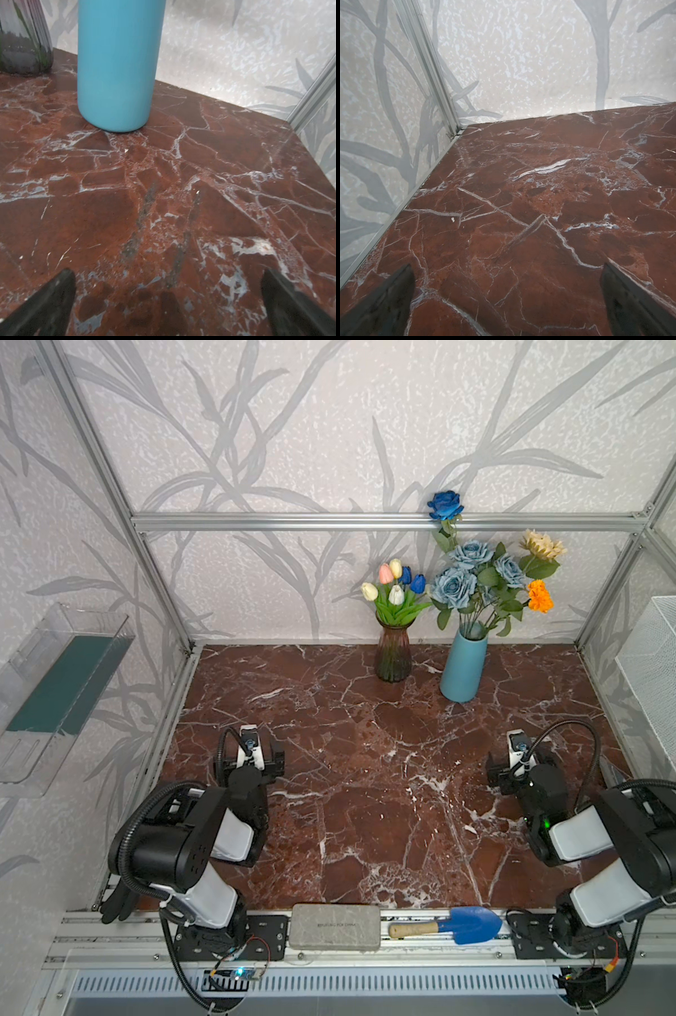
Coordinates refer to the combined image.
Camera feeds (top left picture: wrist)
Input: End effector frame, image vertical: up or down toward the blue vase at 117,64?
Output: Direction: up.
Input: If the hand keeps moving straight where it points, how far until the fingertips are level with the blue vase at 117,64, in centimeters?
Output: About 17.2 centimeters, forward only.
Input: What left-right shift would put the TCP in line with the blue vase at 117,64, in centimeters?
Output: About 5.1 centimeters left.
